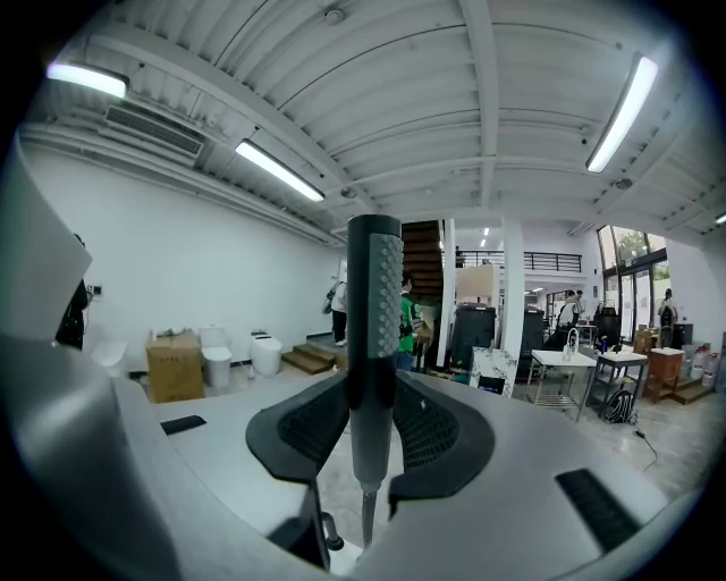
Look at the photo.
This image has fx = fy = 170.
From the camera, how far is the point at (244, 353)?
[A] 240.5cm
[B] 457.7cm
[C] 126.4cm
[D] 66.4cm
A
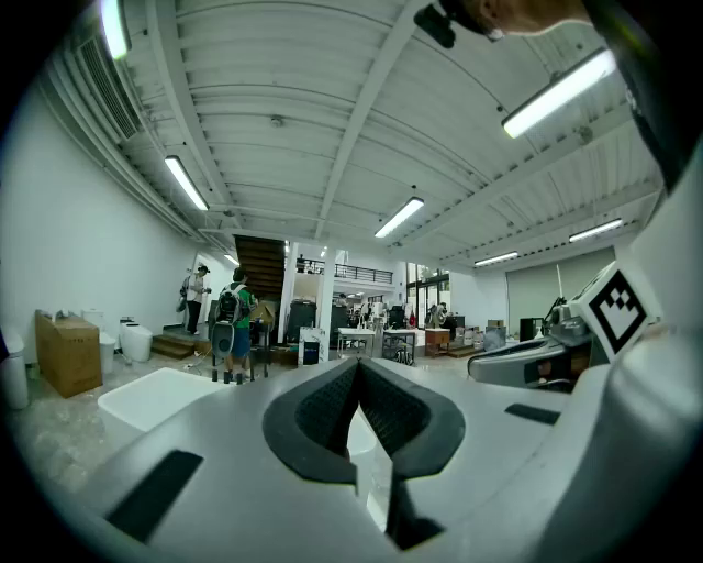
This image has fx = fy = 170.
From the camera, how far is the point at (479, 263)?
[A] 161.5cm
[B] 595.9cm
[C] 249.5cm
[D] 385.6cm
D
